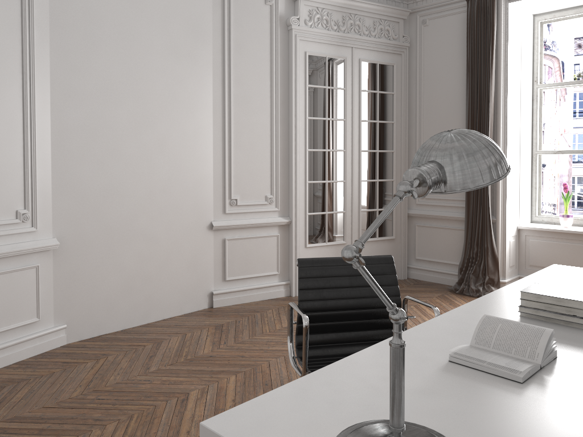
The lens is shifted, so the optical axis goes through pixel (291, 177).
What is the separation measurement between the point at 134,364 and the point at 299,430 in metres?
2.60

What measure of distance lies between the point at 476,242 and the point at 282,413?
4.53 m

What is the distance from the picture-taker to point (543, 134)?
26.6 feet

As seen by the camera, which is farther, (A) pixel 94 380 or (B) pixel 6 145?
(B) pixel 6 145

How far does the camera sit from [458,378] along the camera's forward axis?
56.8 inches

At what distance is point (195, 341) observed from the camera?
12.7 ft

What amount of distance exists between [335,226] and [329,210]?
182mm

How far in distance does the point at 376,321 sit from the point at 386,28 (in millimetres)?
4142

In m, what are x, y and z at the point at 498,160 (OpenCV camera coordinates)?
(0.44, -0.04, 1.08)

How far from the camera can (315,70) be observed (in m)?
5.25

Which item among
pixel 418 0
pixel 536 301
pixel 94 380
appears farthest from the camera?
pixel 418 0

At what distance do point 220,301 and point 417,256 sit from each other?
245 centimetres

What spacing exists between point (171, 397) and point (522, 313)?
2008 millimetres

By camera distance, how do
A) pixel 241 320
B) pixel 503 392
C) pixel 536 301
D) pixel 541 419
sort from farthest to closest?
pixel 241 320 → pixel 536 301 → pixel 503 392 → pixel 541 419

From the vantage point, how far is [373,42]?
5.60m

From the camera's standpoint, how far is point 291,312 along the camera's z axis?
229 cm

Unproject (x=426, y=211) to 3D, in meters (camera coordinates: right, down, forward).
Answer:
(1.56, 0.39, 5.82)

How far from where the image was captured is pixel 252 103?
16.3 feet

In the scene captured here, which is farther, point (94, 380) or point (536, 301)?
point (94, 380)

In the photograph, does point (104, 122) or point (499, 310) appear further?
point (104, 122)

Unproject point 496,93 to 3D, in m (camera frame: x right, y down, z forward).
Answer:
(2.13, -0.88, 5.24)

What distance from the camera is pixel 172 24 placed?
442 centimetres

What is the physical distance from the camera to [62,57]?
148 inches
